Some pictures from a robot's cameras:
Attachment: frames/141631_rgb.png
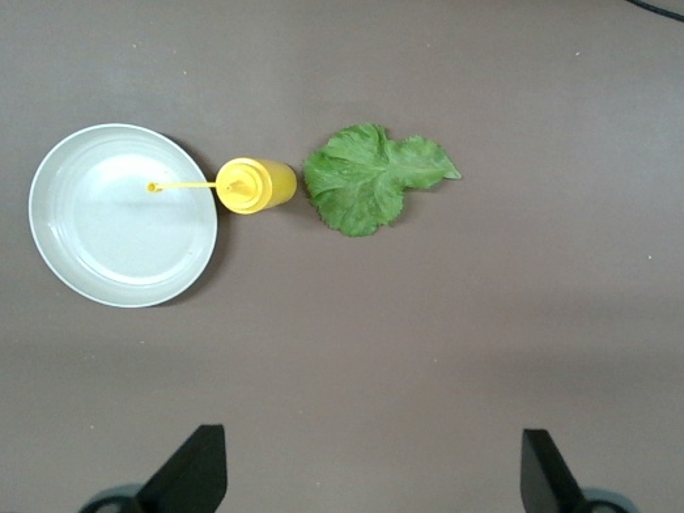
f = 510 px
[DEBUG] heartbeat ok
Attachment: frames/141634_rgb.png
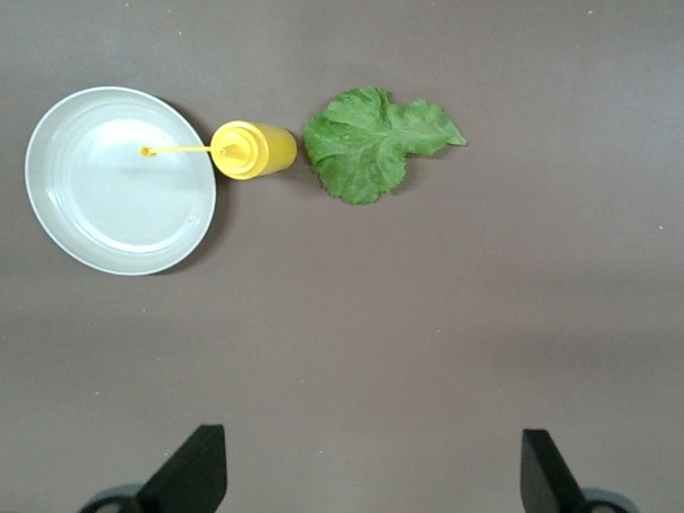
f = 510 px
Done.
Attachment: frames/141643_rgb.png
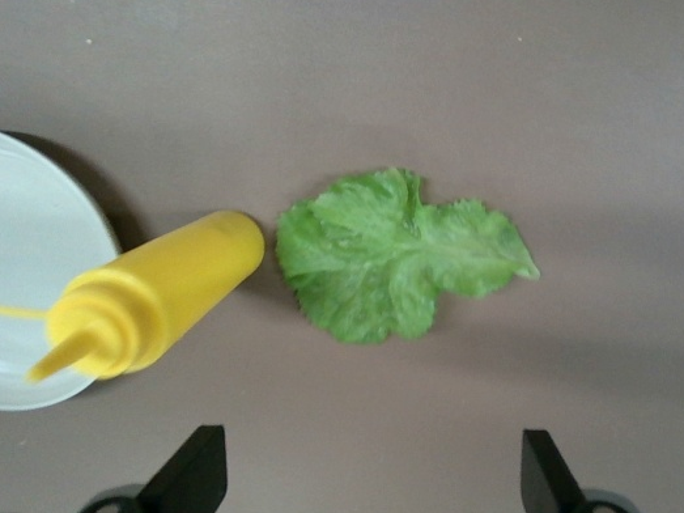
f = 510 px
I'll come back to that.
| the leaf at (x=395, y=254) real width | 0.14 metres. |
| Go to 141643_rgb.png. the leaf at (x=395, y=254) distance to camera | 0.32 metres. |
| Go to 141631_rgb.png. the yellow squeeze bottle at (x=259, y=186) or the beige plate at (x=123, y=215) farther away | The beige plate. |
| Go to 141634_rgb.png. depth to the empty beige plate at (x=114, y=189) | 0.55 metres. |
